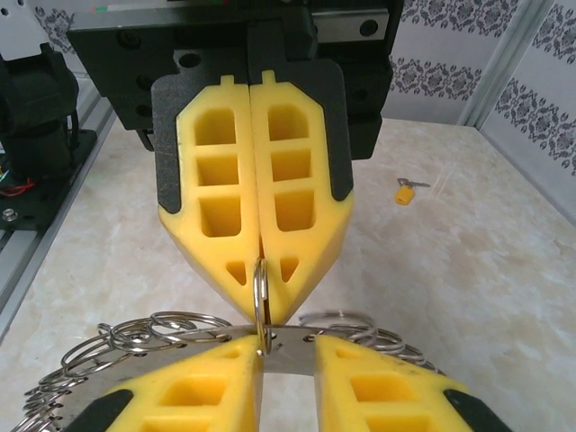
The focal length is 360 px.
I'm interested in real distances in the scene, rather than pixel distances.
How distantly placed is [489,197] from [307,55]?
0.558 m

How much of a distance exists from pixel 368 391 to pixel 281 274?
0.110ft

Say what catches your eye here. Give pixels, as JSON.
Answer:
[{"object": "band", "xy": [172, 338]}]

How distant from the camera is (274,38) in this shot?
3.87 inches

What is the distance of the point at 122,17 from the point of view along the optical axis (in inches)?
4.02

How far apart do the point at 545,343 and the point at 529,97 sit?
0.523m

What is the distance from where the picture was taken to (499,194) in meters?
0.574

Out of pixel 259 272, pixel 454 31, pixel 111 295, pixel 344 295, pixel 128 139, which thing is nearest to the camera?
pixel 259 272

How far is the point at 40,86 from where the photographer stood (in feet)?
1.144

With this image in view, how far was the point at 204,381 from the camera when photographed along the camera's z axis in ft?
0.233

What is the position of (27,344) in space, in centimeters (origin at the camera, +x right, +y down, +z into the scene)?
(-21.1, 10.1, 28.3)

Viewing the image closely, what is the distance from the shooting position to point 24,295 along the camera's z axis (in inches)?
12.42

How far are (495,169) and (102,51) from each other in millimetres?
684

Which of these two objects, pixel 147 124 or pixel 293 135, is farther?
pixel 147 124

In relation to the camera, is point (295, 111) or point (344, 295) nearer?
point (295, 111)

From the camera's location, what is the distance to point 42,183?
1.346 ft

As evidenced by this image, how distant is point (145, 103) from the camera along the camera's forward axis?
12.2 centimetres

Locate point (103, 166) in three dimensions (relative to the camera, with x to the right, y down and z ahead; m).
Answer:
(-0.244, -0.071, 0.466)
